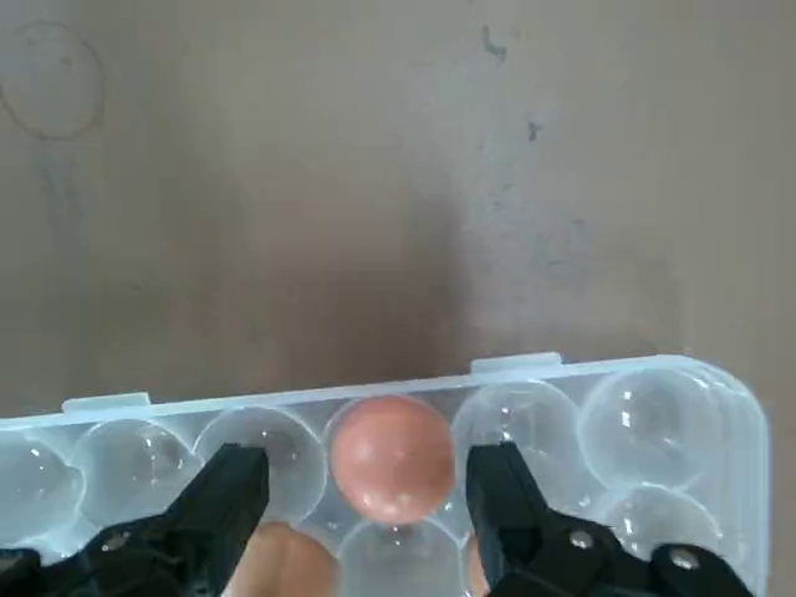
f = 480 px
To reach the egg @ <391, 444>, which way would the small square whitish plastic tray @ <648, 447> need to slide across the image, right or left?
left
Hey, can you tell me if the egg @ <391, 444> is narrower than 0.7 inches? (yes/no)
no
